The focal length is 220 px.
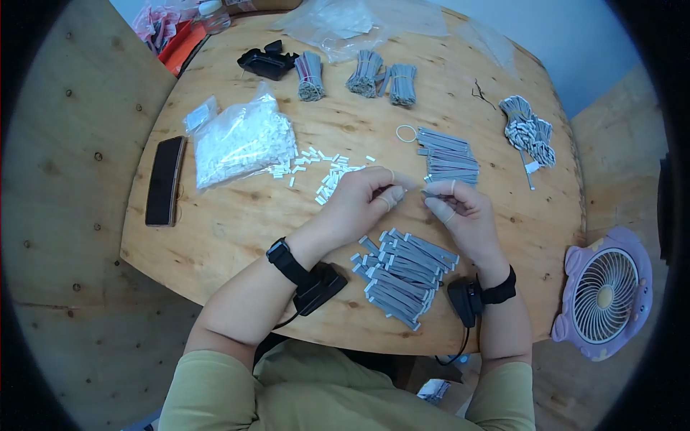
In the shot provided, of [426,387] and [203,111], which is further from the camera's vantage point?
[426,387]

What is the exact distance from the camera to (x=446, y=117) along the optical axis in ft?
1.08

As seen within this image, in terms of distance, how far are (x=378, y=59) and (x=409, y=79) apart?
0.07 m

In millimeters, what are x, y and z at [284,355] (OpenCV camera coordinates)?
(-93, 255, 318)

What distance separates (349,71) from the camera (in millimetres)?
349

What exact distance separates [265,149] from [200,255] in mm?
191

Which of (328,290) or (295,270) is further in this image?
(328,290)

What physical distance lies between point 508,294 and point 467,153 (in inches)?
8.74

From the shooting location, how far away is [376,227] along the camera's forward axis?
0.30m

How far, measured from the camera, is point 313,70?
0.30 meters

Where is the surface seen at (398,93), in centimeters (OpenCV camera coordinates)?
(9.7, -18.2, 30.1)

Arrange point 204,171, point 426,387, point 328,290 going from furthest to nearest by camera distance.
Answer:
point 426,387, point 204,171, point 328,290

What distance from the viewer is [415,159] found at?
1.012 feet

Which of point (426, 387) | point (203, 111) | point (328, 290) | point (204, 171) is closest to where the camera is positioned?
point (328, 290)

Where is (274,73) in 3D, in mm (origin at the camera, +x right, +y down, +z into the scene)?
(-116, -253, 341)

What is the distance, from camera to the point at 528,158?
318 mm

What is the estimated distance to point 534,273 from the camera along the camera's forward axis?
275 millimetres

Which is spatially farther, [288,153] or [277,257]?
[288,153]

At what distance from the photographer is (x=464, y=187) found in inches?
8.59

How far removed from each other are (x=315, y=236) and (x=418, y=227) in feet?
0.50

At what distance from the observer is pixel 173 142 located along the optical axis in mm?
304

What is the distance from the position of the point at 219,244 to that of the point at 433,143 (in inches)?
14.06

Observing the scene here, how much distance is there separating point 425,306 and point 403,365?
1.171 ft
